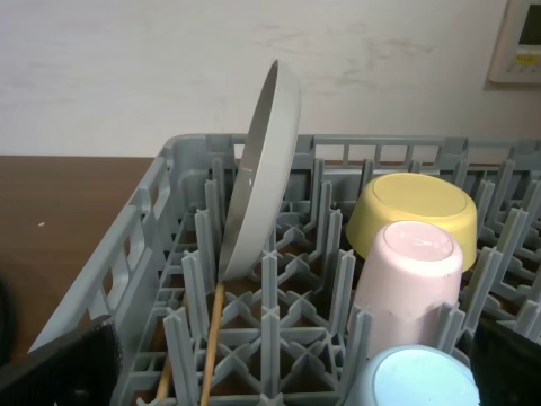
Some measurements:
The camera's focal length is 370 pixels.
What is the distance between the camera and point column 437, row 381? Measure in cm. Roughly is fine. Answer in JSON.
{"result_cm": 15}

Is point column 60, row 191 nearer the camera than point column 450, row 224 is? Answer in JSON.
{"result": false}

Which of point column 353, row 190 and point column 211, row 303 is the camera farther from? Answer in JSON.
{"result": "point column 353, row 190"}

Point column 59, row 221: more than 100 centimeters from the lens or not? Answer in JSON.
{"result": false}

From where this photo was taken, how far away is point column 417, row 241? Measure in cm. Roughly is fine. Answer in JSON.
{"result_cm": 23}

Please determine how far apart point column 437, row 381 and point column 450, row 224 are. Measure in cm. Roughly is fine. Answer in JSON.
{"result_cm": 16}

